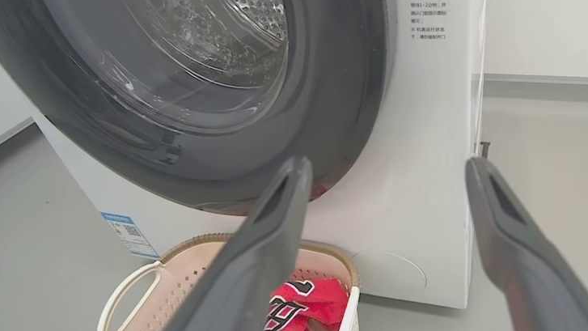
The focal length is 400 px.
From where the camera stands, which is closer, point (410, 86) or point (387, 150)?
point (410, 86)

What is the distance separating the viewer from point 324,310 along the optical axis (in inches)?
18.40

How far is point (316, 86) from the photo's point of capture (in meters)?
0.328

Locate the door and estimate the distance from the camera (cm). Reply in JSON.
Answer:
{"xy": [357, 45], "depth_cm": 28.1}

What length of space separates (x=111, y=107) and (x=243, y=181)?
17.9 cm

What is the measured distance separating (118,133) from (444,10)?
1.239 ft

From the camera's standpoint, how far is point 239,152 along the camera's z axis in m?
0.427

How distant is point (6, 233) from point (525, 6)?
118.2 centimetres

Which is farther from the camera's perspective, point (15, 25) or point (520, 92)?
point (520, 92)

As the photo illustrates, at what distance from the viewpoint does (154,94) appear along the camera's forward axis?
19.49 inches

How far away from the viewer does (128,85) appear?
493 millimetres

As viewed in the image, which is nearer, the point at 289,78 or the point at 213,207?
the point at 289,78

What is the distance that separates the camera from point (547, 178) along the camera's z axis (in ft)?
2.252

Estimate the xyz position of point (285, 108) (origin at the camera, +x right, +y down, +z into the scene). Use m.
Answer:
(-0.007, -0.052, 0.367)

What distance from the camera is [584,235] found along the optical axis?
22.79 inches

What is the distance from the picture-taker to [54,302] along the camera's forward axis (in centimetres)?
75.3

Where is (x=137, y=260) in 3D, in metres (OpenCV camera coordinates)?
(-0.270, 0.166, 0.778)

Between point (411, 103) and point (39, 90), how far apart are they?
41.1 centimetres
